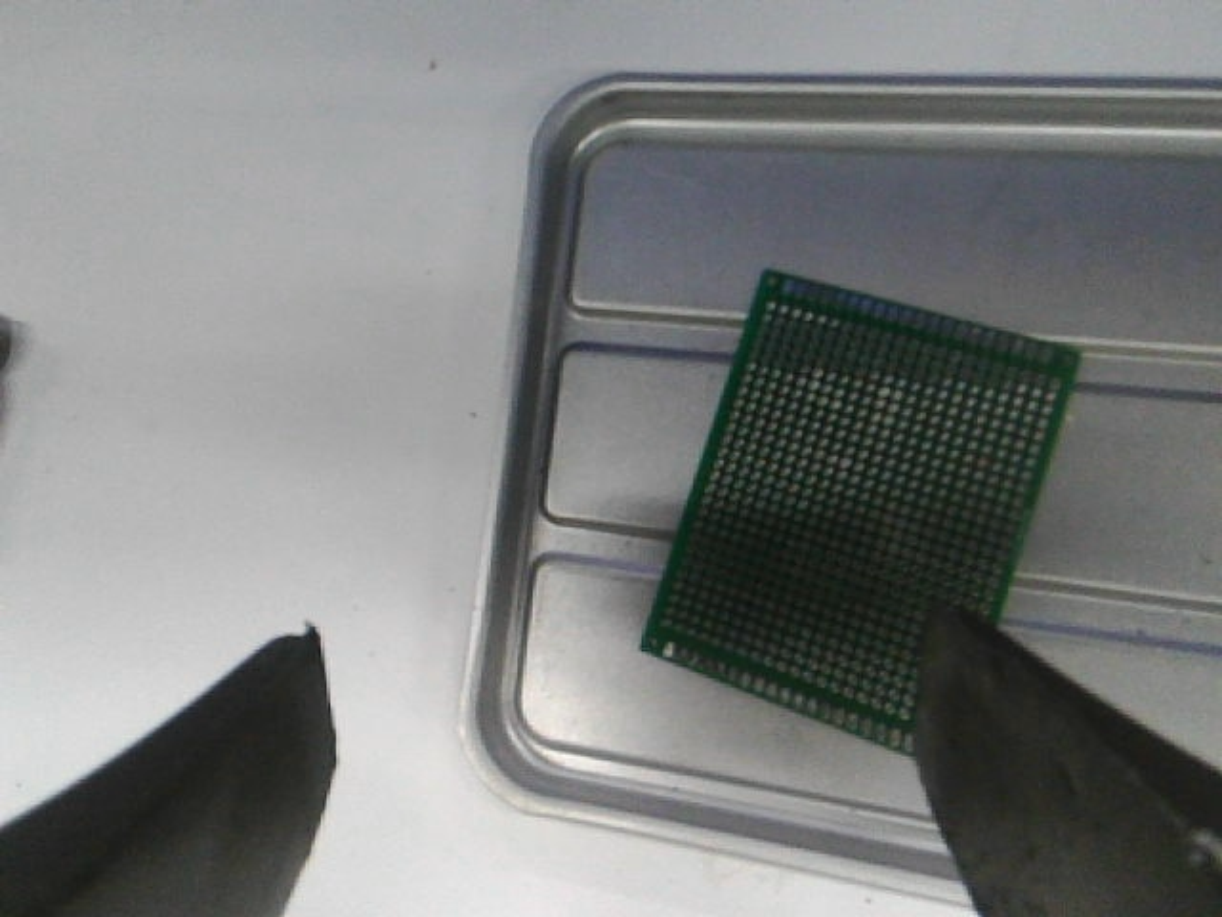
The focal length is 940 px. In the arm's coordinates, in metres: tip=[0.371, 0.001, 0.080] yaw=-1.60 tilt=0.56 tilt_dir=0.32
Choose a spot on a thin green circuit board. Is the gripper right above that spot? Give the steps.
Thin green circuit board: pixel (884, 434)
Spot straight below the gripper: (703, 657)
Error right in the image ≈ 0.037 m
Error up in the image ≈ 0.041 m
Image right, in the arm's axes = (cos(yaw), sin(yaw)) = (cos(-1.60), sin(-1.60)) = (-0.029, -1.000)
Image up, in the arm's axes = (-sin(yaw), cos(yaw)) = (1.000, -0.029)
Move = error right × image right + error up × image up = 0.037 × (-0.029, -1.000) + 0.041 × (1.000, -0.029) = (0.040, -0.038) m
Goal = tip + move = (0.371, 0.001) + (0.040, -0.038) = (0.411, -0.037) m
Length of the move = √(0.040² + (-0.038)²) = 0.055 m
Lined up (within 0.02 m)? 0.055 ≥ 0.02, so no
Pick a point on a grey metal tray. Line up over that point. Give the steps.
Grey metal tray: pixel (1051, 211)
Spot straight below the gripper: (703, 657)
Error right in the image ≈ 0.070 m
Error up in the image ≈ 0.082 m
Image right, in the arm's axes = (cos(yaw), sin(yaw)) = (cos(-1.60), sin(-1.60)) = (-0.029, -1.000)
Image up, in the arm's axes = (-sin(yaw), cos(yaw)) = (1.000, -0.029)
Move = error right × image right + error up × image up = 0.070 × (-0.029, -1.000) + 0.082 × (1.000, -0.029) = (0.080, -0.072) m
Goal = tip + move = (0.371, 0.001) + (0.080, -0.072) = (0.451, -0.071) m
Length of the move = √(0.080² + (-0.072)²) = 0.108 m
Lined up to begin with (within 0.02 m)? 0.108 ≥ 0.02, so no
